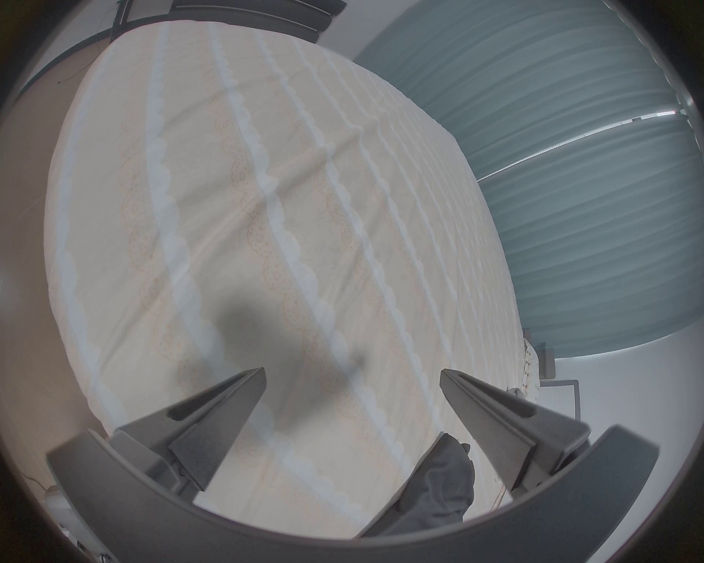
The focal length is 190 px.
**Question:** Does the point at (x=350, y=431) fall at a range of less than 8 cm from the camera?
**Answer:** no

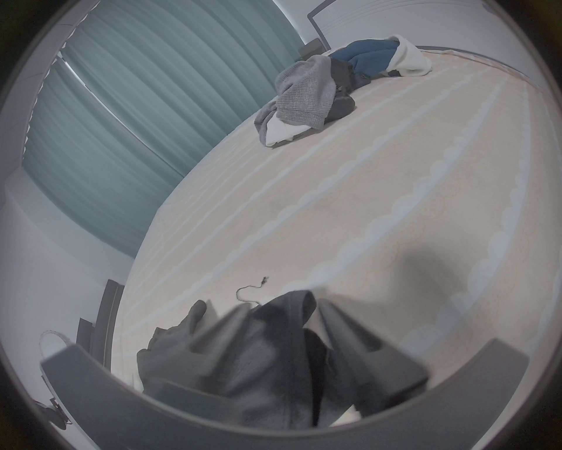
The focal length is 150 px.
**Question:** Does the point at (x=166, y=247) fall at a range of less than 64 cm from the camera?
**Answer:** yes

